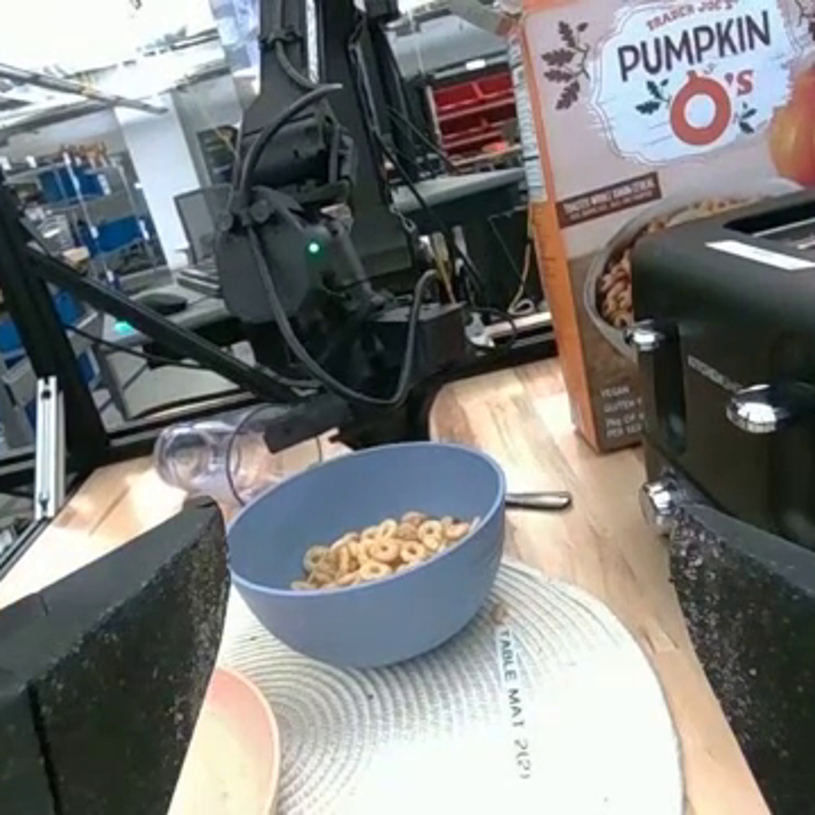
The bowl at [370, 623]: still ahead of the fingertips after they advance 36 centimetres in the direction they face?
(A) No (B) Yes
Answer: (A) No
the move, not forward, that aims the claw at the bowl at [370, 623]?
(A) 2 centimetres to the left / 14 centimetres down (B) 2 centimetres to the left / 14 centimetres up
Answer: (A) 2 centimetres to the left / 14 centimetres down
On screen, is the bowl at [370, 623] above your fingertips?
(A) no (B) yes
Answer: (A) no
